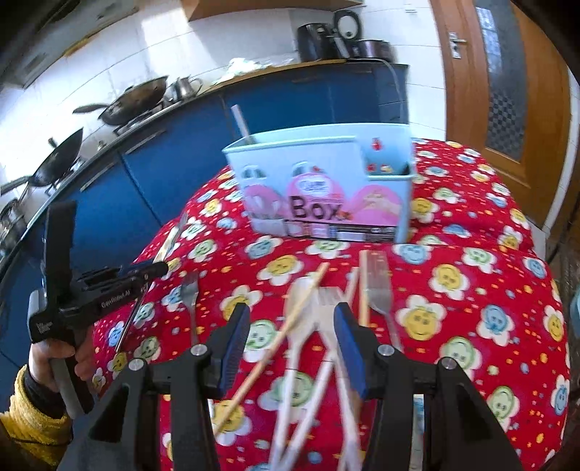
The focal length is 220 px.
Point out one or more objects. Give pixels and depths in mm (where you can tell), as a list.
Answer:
- straw [241,125]: 235 mm
- wooden door [508,90]

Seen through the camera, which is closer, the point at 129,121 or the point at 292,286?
the point at 292,286

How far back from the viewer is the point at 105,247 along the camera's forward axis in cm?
57.9

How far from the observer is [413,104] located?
1.090 m

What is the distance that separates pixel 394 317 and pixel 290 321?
82 millimetres

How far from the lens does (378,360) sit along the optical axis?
0.233ft

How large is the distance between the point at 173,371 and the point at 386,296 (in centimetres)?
15.8

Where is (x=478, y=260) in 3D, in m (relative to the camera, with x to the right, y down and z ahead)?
(0.184, 0.009, 0.160)

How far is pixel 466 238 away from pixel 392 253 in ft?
0.347

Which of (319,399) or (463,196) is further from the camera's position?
(463,196)

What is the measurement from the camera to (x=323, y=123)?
86.9 centimetres

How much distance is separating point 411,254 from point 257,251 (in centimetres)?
16.1

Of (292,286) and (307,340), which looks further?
(292,286)

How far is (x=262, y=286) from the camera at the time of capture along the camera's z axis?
209mm

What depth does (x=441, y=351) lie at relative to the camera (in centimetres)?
12.2

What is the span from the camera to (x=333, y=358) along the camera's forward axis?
141 millimetres

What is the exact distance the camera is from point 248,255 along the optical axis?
0.805 ft

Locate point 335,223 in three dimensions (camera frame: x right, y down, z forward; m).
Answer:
(0.046, -0.029, 0.220)
